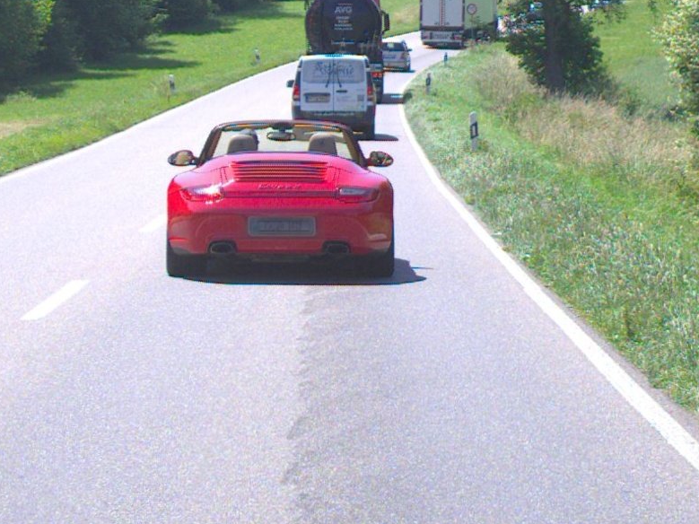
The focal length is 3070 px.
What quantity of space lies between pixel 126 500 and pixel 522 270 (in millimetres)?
14486

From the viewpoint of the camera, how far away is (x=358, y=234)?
76.6 ft

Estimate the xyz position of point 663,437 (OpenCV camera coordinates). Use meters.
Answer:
(1.42, 0.79, 13.91)

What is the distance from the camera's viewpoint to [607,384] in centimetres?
1636

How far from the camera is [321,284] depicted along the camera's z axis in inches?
943

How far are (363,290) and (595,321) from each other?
314 centimetres

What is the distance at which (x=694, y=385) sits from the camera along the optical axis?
15.9m

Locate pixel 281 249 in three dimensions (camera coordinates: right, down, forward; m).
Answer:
(-0.52, -0.09, 23.30)

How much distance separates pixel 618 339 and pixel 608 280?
14.0 ft

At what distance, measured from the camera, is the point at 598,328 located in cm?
2001

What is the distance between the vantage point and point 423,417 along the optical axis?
48.2 feet

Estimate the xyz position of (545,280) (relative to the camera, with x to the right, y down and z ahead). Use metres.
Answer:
(1.57, 0.15, 24.69)

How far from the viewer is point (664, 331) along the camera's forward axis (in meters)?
18.6

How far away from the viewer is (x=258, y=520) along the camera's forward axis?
11169 millimetres

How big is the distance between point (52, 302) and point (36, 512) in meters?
10.7

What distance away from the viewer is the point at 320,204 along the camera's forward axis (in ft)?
76.8

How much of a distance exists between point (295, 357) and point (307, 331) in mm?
1687
